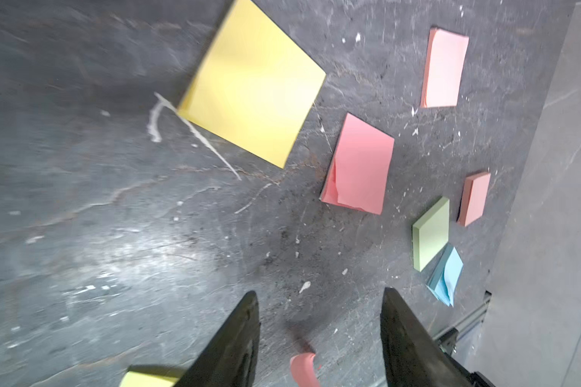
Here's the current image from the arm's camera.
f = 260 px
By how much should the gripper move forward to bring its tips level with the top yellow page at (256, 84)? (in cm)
10.7 cm.
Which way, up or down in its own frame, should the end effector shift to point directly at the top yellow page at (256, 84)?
Up.
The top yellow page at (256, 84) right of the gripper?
No.
